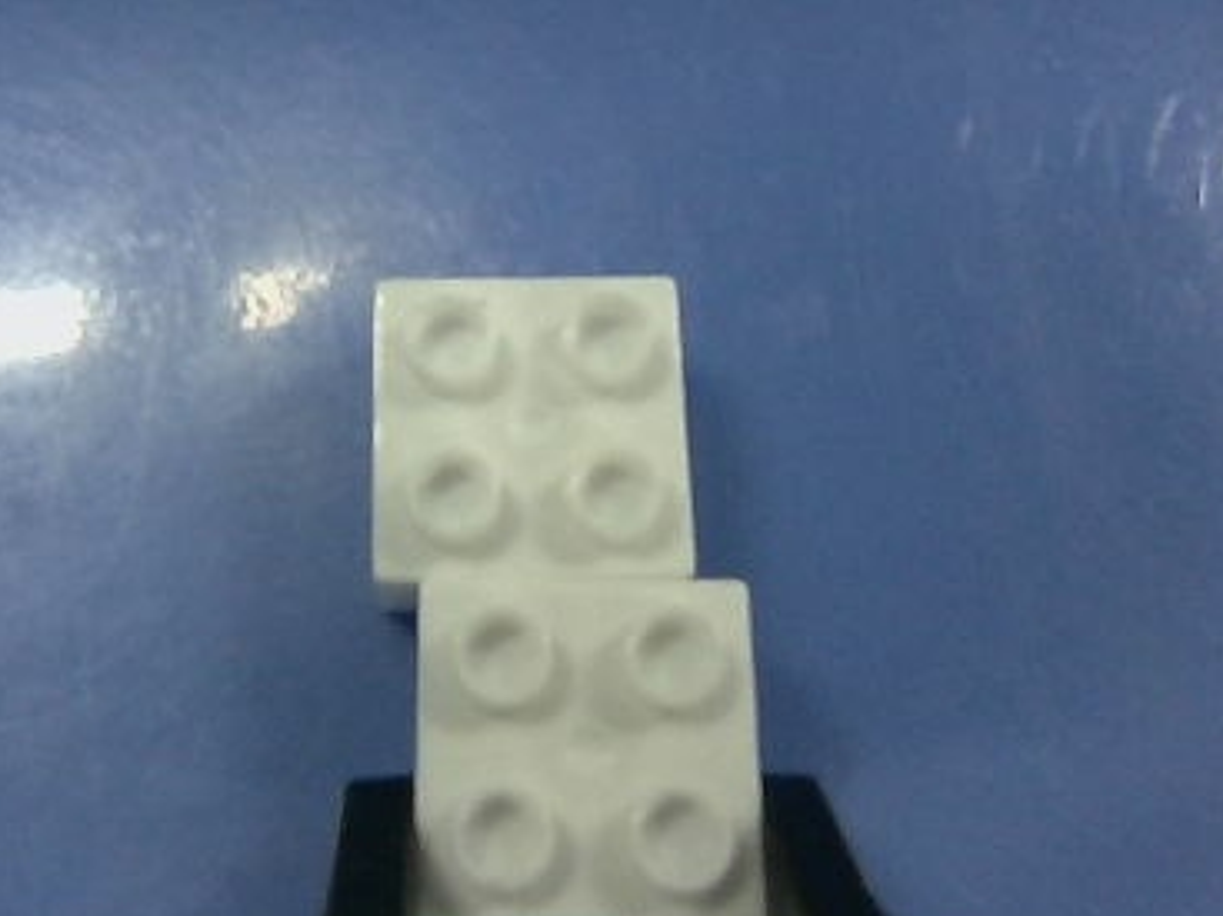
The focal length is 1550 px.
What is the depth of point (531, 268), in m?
0.184
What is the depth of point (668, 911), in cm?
13.7
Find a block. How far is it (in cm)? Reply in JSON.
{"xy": [588, 797], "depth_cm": 14.0}
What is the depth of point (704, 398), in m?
0.179
